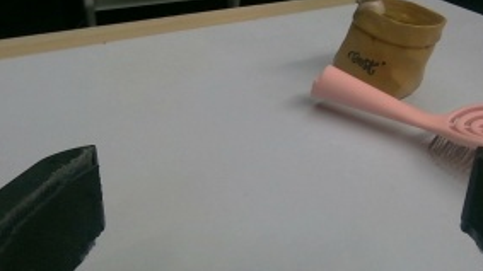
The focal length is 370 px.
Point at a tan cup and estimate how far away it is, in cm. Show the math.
Pixel: (388, 45)
Opposite edges: (352, 25), (427, 60)
Size in the image = √((427 − 352)² + (60 − 25)²) = 83 px
Physical size ≈ 7.2 cm
Distance from the camera = focal length × physical size / size in the image = 370 × 7.2 / 83 = 32.1 cm
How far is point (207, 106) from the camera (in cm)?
31.4
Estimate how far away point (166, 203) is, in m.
0.22
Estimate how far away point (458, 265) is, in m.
0.21
